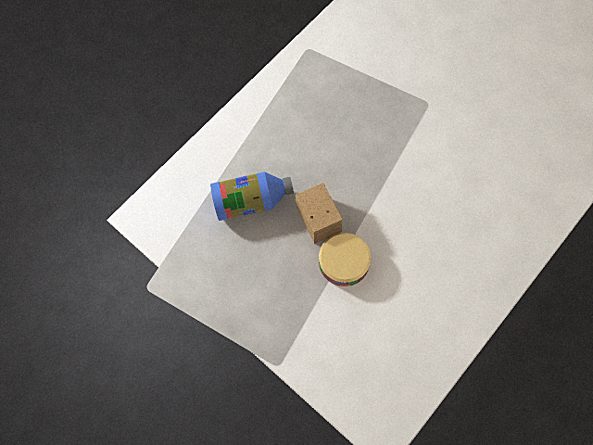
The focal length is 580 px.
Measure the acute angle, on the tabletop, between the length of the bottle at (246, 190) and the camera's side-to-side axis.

13°

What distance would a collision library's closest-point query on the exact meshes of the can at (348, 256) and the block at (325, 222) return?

0.9 centimetres

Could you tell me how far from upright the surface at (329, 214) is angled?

89°

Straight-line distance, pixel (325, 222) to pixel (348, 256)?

6.7 centimetres

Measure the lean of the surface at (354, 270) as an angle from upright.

90°

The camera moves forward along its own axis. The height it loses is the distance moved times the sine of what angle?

69°

